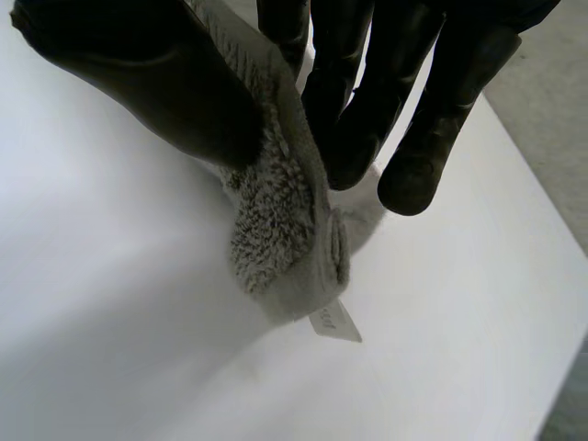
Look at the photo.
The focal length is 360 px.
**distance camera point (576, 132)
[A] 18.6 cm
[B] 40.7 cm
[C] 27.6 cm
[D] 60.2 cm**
D

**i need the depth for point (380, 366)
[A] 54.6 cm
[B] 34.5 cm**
B

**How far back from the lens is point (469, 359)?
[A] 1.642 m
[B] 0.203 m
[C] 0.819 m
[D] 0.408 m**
D

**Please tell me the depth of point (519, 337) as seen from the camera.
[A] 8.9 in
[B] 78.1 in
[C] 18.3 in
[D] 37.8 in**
C

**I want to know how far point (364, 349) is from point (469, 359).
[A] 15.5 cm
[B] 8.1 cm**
A

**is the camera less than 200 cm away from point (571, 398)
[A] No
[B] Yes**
B

